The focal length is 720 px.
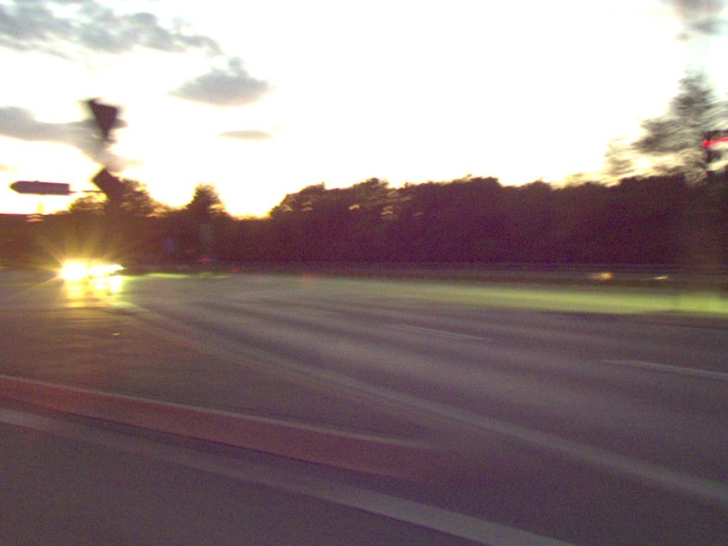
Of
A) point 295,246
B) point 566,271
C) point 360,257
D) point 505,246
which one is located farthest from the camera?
point 295,246

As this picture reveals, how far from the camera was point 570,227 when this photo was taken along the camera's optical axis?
4268 cm

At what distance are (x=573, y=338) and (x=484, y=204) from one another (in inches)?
1663

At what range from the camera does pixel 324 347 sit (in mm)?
11305

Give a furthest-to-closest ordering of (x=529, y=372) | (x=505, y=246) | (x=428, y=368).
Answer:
(x=505, y=246) > (x=428, y=368) > (x=529, y=372)

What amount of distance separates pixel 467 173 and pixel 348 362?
50.4 meters

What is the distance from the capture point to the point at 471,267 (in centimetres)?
5234

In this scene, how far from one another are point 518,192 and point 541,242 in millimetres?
3962

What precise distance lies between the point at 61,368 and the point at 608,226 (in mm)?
37875

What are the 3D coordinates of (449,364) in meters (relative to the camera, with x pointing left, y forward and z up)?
(-1.10, 9.24, -1.14)

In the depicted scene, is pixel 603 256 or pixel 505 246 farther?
pixel 505 246

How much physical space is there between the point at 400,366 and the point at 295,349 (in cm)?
253

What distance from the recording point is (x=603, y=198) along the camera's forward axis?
135 ft

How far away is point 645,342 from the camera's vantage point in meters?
10.7

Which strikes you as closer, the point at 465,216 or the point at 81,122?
the point at 81,122

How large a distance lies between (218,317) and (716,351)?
460 inches

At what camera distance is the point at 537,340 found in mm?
11426

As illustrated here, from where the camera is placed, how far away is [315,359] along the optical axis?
993 centimetres

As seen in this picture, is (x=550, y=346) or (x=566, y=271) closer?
(x=550, y=346)

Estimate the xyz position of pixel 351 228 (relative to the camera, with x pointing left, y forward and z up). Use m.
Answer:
(1.07, 67.87, 4.06)

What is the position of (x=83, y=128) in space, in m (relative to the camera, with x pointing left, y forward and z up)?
(2.88, 7.58, 1.45)

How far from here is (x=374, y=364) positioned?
370 inches

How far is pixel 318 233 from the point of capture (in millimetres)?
74028
